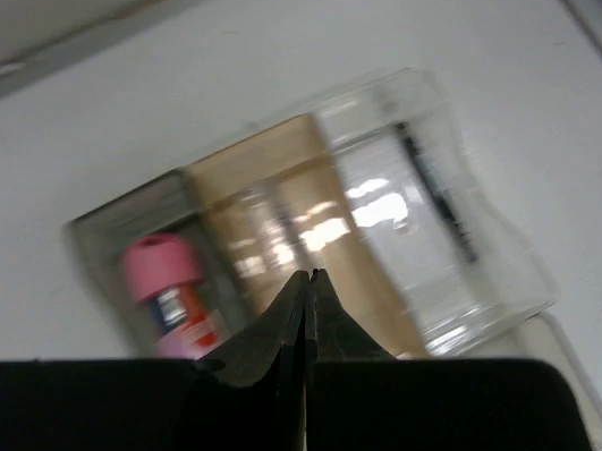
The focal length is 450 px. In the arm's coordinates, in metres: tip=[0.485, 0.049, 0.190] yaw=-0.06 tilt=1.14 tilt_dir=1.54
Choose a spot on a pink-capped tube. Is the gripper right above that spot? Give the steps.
Pink-capped tube: at (164, 278)
Going straight down, the gripper lands at: (335, 313)
Offset right in the image ≈ -0.101 m
Offset up in the image ≈ 0.019 m
Image right, in the arm's axes = (cos(yaw), sin(yaw)) = (cos(-0.06), sin(-0.06)) = (0.998, -0.060)
Image up, in the arm's axes = (-sin(yaw), cos(yaw)) = (0.060, 0.998)
Move = offset right * image right + offset up * image up = -0.101 * (0.998, -0.060) + 0.019 * (0.060, 0.998) = (-0.100, 0.025) m
Target = tip + move = (0.485, 0.049) + (-0.100, 0.025) = (0.385, 0.074) m
Length of the move = sqrt((-0.100)^2 + 0.025^2) = 0.103 m
Lined up (within 0.02 m)? 0.103 >= 0.02, so no
